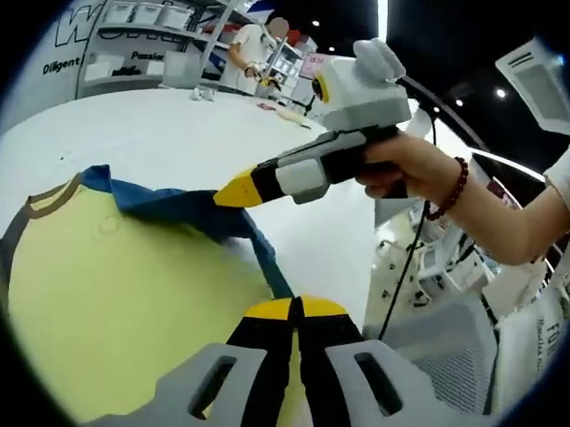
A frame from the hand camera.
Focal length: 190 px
Looking through the camera, the spot at (358, 137) is about twelve centimetres away.
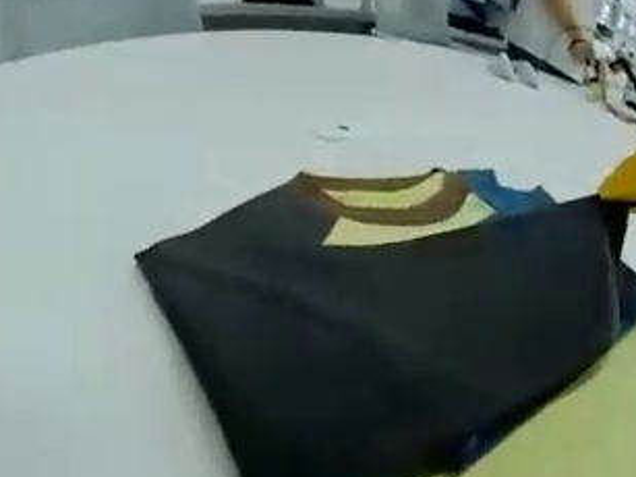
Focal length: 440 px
Looking through the camera, the spot at (458, 374) is about eighteen centimetres away.
